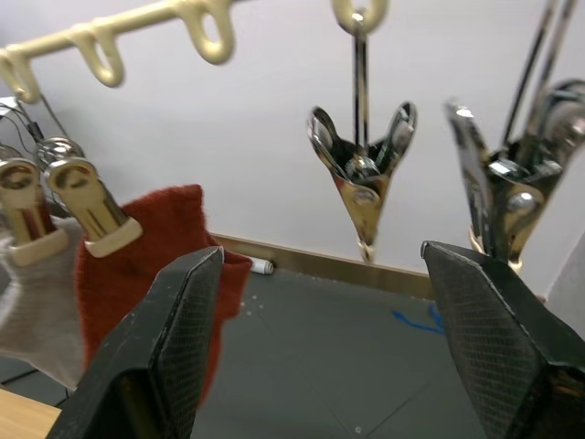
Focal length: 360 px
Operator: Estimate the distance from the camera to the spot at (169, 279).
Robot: 3.0 inches
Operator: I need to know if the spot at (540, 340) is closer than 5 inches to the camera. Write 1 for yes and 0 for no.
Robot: 1
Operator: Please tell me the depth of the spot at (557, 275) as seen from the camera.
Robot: 35.2 inches
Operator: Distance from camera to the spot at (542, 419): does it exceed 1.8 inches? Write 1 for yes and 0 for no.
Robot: 1
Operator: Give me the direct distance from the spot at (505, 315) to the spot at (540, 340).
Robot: 0.3 inches
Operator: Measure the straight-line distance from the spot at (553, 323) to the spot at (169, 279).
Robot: 3.0 inches
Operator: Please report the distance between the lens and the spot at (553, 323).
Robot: 2.5 inches
